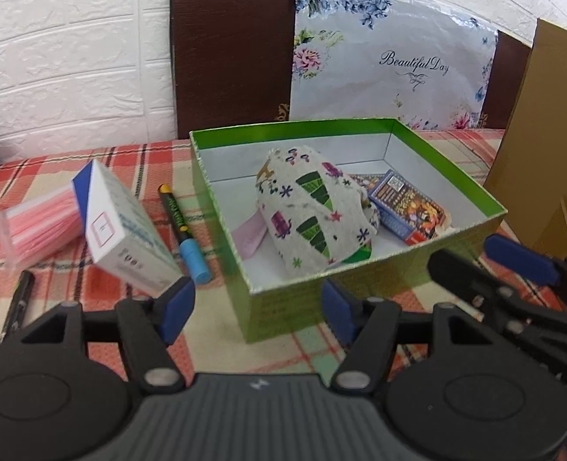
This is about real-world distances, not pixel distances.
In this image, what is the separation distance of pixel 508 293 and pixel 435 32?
53.5cm

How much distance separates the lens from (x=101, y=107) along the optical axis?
39.3 centimetres

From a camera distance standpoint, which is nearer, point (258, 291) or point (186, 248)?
point (258, 291)

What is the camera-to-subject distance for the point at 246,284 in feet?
0.61

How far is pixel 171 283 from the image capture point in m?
0.24

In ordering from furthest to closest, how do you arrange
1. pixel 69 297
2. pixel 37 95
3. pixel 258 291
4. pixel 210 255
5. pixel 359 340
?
pixel 37 95 > pixel 210 255 > pixel 69 297 > pixel 258 291 > pixel 359 340

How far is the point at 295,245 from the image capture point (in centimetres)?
26.6

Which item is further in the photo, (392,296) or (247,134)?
(247,134)

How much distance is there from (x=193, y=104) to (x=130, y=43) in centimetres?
13.0

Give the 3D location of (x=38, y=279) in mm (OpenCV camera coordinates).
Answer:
(-222, 49, 232)

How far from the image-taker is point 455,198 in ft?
1.11

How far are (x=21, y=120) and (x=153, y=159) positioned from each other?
236mm

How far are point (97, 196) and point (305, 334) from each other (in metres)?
0.19

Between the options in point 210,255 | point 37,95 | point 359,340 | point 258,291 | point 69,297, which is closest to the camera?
point 359,340

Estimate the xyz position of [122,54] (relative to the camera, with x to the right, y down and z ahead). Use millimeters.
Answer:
(-217, -240, 356)

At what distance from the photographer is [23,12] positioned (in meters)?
0.25

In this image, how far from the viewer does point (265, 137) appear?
353 mm

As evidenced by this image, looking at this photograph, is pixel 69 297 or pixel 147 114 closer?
pixel 69 297

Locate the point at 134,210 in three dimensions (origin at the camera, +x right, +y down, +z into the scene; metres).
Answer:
(-0.123, -0.016, 0.248)

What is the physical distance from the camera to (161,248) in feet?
0.81

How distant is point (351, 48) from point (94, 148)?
0.43 m

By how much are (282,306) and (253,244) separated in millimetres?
103

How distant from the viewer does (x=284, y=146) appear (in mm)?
371
